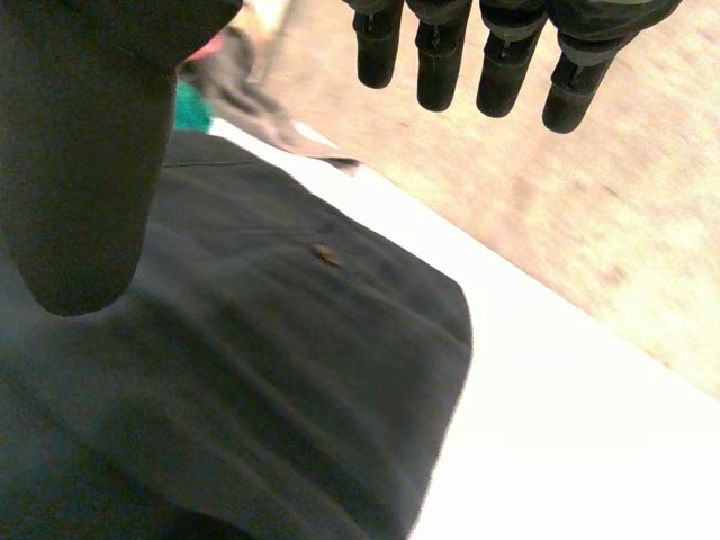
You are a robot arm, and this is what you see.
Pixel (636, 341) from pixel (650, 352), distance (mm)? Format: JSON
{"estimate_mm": 24}
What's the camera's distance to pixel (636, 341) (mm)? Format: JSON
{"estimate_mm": 653}
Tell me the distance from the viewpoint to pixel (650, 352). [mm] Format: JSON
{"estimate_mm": 646}
